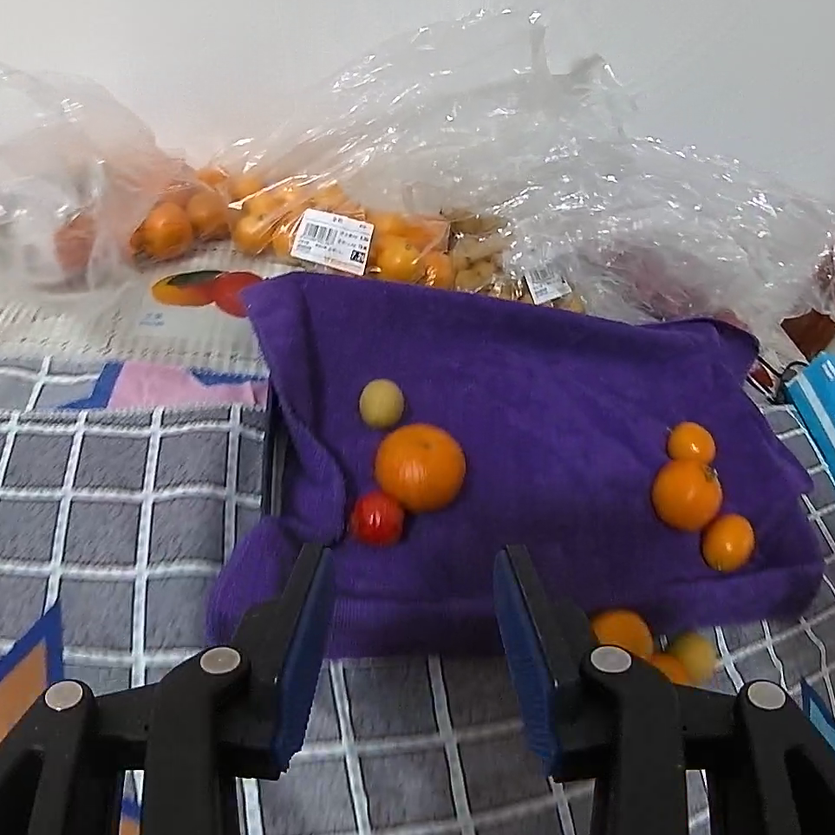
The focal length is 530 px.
<question>The location of the purple towel near (560, 406): how do I move the red tomato near (377, 519) there, using the camera's left/right, up/down and forward/back?
a. 10.9 centimeters right, then 5.2 centimeters down, then 10.6 centimeters forward b. 10.9 centimeters left, then 5.2 centimeters up, then 10.6 centimeters forward c. 10.9 centimeters left, then 5.2 centimeters down, then 10.6 centimeters forward d. 10.9 centimeters right, then 5.2 centimeters up, then 10.6 centimeters forward</question>
<answer>d</answer>
<question>Against the orange near (420, 465), is the purple towel near (560, 406) positioned right or left in this shot?
a. left b. right</question>
<answer>b</answer>
<question>The orange near (420, 465) narrower than 9 centimeters?
a. No b. Yes</question>
<answer>b</answer>
